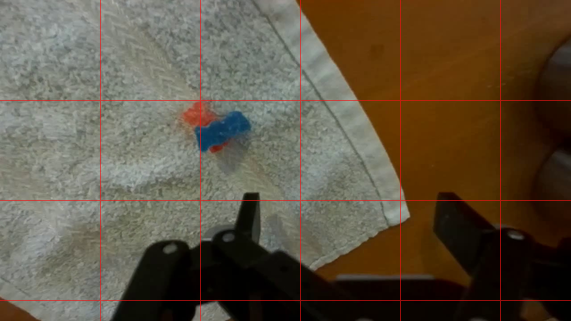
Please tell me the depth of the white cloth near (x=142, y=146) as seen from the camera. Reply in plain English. Estimated at 17cm.
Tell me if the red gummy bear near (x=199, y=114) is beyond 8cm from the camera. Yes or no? Yes
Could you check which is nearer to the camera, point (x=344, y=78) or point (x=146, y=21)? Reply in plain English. Closer: point (x=146, y=21)
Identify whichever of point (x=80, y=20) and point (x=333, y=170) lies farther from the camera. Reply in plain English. Point (x=333, y=170), it's more distant.
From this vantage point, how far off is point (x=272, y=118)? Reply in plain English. Estimated at 17cm.
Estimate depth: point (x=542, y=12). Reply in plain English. Around 17cm.
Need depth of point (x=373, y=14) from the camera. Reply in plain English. Its depth is about 16cm.
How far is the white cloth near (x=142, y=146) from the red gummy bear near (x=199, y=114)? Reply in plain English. Somewhere around 3cm.
